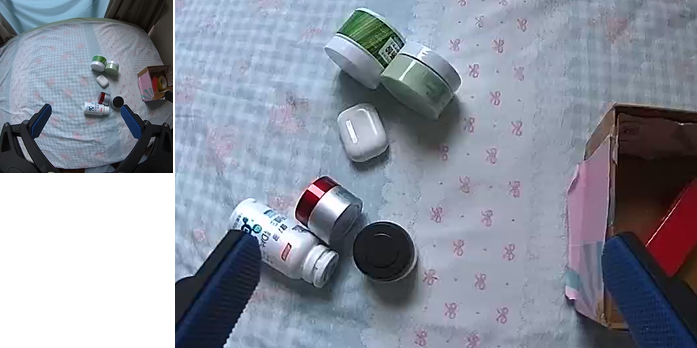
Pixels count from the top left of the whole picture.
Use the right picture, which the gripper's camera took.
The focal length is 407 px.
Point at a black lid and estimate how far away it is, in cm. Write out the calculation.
Location: (385, 251)
Edges: (373, 222), (393, 281)
Apparent span = √((393 − 373)² + (281 − 222)²) = 62 px
Physical span ≈ 5.4 cm
Distance from the camera = focal length × physical span / apparent span = 407 × 5.4 / 62 = 35.4 cm
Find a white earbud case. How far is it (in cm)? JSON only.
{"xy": [362, 132], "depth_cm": 40.1}
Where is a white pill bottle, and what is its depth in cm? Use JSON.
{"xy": [280, 242], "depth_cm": 34.0}
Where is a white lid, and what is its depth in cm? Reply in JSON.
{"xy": [358, 54], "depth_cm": 38.2}
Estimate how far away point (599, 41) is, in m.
0.422
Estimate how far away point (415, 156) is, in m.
0.404
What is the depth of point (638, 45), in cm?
41.6
